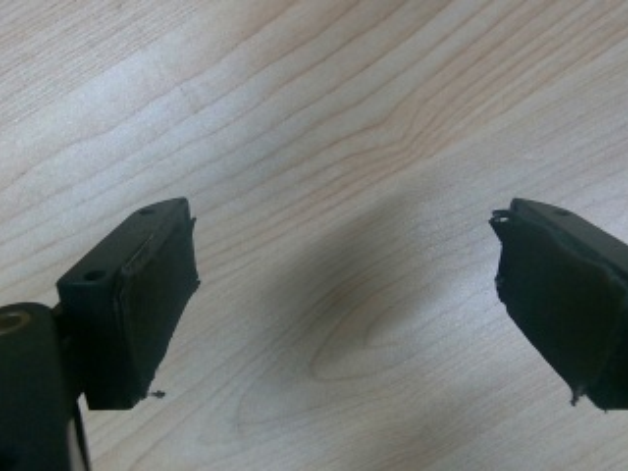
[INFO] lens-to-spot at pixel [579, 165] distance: 15cm
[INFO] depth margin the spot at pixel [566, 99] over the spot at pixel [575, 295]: 7cm
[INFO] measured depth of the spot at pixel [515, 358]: 14cm
